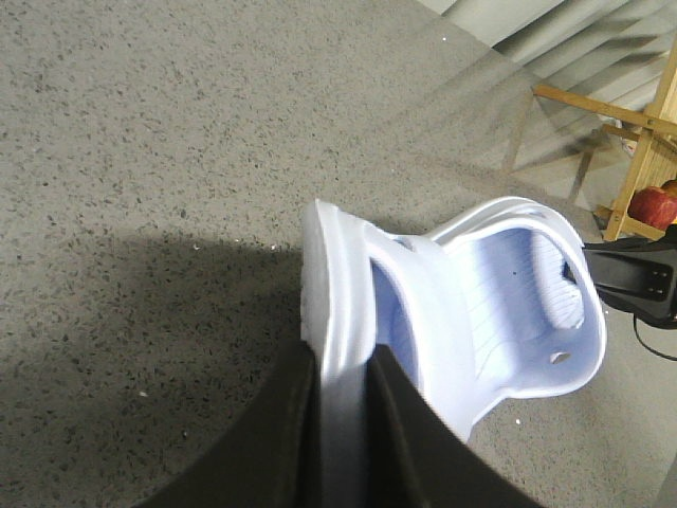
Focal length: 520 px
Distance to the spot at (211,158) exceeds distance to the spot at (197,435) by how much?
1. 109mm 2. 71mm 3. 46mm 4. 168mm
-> 2
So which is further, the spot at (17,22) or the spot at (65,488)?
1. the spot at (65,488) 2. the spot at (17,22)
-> 2
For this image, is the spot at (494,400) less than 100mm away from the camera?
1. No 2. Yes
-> 1
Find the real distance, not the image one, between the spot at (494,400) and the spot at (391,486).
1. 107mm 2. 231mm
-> 2
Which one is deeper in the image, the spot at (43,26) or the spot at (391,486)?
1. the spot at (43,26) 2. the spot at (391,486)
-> 1
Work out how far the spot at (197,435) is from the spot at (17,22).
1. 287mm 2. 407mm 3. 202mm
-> 3
